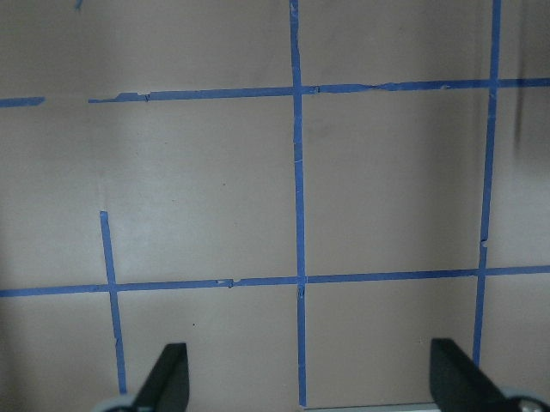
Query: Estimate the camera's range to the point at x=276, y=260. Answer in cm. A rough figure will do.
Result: Roughly 52 cm.
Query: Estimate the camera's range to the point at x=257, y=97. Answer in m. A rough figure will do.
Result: I'd say 0.48 m.
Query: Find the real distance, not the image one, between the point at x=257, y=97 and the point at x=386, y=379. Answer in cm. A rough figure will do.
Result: My estimate is 42 cm.
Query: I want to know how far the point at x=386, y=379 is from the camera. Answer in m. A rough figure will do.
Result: The depth is 0.56 m.
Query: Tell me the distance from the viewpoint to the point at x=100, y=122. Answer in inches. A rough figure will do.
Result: About 19 in.
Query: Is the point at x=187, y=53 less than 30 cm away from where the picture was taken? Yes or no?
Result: No.
